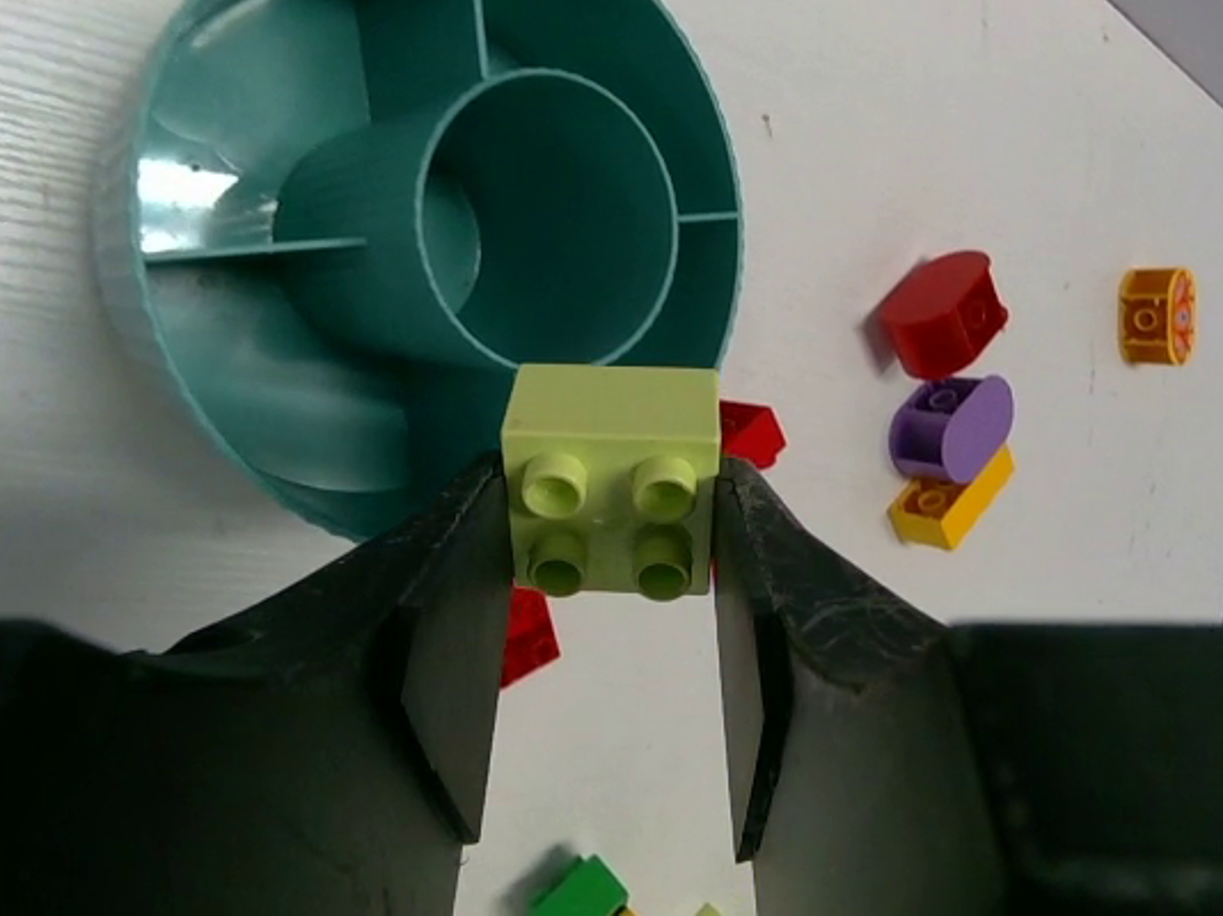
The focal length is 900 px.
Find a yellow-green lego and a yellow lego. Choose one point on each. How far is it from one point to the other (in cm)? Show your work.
Yellow-green lego: at (610, 447), depth ≈ 13.3 cm
Yellow lego: at (930, 514), depth ≈ 43.5 cm
Difference in the image plane ≈ 15.4 cm
Depth difference = 43.5 − 13.3 = 30.2 cm
Total distance = √(difference in the image plane² + depth difference²) = √(15.4² + 30.2²) = 33.9 cm
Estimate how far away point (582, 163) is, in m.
0.212
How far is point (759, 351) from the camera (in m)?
0.386
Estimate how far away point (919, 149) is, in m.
0.443
